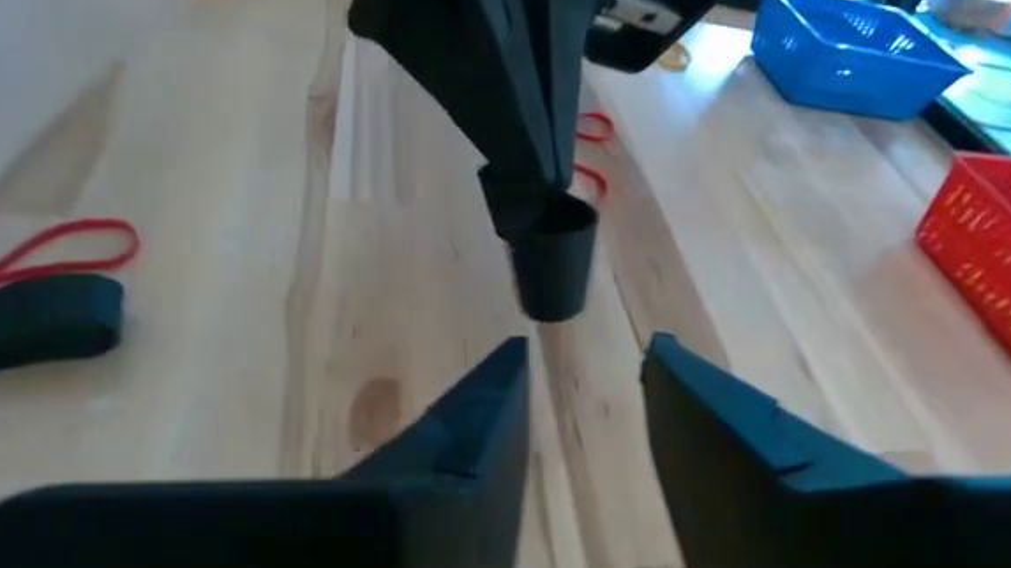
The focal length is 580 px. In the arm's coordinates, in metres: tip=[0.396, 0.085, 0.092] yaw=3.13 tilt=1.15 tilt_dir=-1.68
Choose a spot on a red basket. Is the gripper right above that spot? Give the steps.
Red basket: pixel (1006, 231)
Going straight down, the gripper lands at: (500, 544)
Gap right in the image: about 0.262 m
Gap up in the image: about 0.167 m
Image right, in the arm's axes = (cos(yaw), sin(yaw)) = (cos(3.13), sin(3.13)) = (-1.000, 0.012)
Image up, in the arm's axes = (-sin(yaw), cos(yaw)) = (-0.012, -1.000)
Move = gap right * image right + gap up * image up = 0.262 * (-1.000, 0.012) + 0.167 * (-0.012, -1.000) = (-0.264, -0.164) m
Goal = tip + move = (0.396, 0.085) + (-0.264, -0.164) = (0.132, -0.079) m
Length of the move = sqrt((-0.264)^2 + (-0.164)^2) = 0.311 m
Lined up (within 0.02 m)? 0.311 >= 0.02, so no
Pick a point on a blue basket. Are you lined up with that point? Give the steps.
Blue basket: pixel (849, 59)
Going straight down, the gripper lands at: (500, 544)
Gap right in the image: about 0.239 m
Gap up in the image: about 0.350 m
Image right, in the arm's axes = (cos(yaw), sin(yaw)) = (cos(3.13), sin(3.13)) = (-1.000, 0.012)
Image up, in the arm's axes = (-sin(yaw), cos(yaw)) = (-0.012, -1.000)
Move = gap right * image right + gap up * image up = 0.239 * (-1.000, 0.012) + 0.350 * (-0.012, -1.000) = (-0.243, -0.347) m
Goal = tip + move = (0.396, 0.085) + (-0.243, -0.347) = (0.153, -0.262) m
Length of the move = sqrt((-0.243)^2 + (-0.347)^2) = 0.424 m
Lined up (within 0.02 m)? 0.424 >= 0.02, so no
